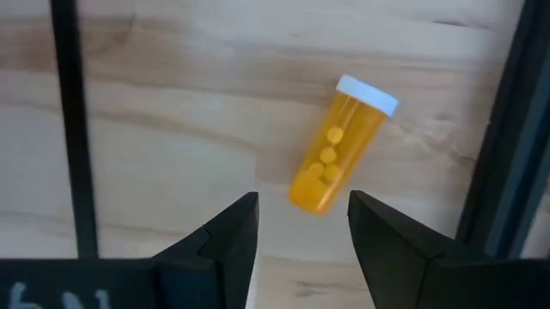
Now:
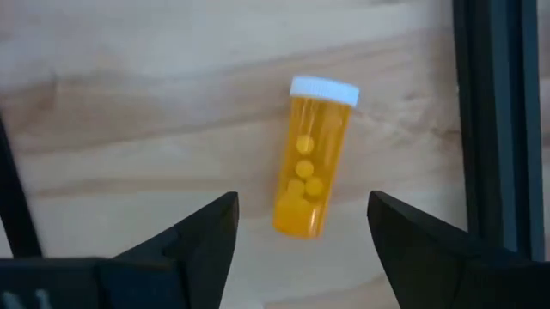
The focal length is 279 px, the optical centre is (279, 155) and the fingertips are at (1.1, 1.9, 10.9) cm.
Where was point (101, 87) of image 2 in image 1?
[170, 35]
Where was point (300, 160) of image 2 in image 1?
[326, 148]
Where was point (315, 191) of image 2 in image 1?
[332, 177]
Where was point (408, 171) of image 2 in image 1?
[417, 181]
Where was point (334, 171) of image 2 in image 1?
[354, 164]
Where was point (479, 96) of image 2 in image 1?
[505, 135]
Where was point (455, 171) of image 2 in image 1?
[459, 192]
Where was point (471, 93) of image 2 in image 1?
[498, 130]
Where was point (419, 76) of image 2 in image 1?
[455, 102]
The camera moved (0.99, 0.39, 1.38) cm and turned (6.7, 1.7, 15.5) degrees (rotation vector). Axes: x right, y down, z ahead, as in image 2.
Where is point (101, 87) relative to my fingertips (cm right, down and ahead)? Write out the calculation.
Same point in image 1: (170, 35)
Lens distortion: small
Corrected for the turn = (170, 35) rotated by (-6.7, -1.7, -15.5) degrees = (141, 103)
Disparity in x = 141 − 101 = 40 px
Pixels from centre = 141 − 279 = -138 px
Depth = (focal length × move right − pixels from centre × move ahead) / disparity = (279 × 0.99 − (-138) × 1.38) / 40 = (276.21 − (-190.44)) / 40 = 466.65 / 40 = 11.7 cm
Right of the camera = (x − centre x) × depth / focal length = (101 − 279) × 11.7 / 279 = -7.5 cm
Down from the camera = (y − centre y) × depth / focal length = (87 − 155) × 11.7 / 279 = -2.9 cm
From the fingertips = (right, down, depth) − fingertips = (-7.5, -2.9, 11.7) − (1.1, 1.9, 10.9) = (-8.6, -4.8, 0.8) cm
Between the fingers? no
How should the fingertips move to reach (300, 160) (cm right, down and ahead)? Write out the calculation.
Same point in image 1: (326, 148)
Lens distortion: small
Corrected for the turn = (326, 148) rotated by (-6.7, -1.7, -15.5) degrees = (318, 169)
Disparity in x = 318 − 300 = 18 px
Pixels from centre = 318 − 279 = 39 px
Depth = (focal length × move right − pixels from centre × move ahead) / disparity = (279 × 0.99 − 39 × 1.38) / 18 = (276.21 − 53.82) / 18 = 222.39 / 18 = 12.4 cm
Right of the camera = (x − centre x) × depth / focal length = (300 − 279) × 12.4 / 279 = 0.9 cm
Down from the camera = (y − centre y) × depth / focal length = (160 − 155) × 12.4 / 279 = 0.2 cm
From the fingertips = (right, down, depth) − fingertips = (0.9, 0.2, 12.4) − (1.1, 1.9, 10.9) = (-0.2, -1.7, 1.5) cm
Between the fingers? no
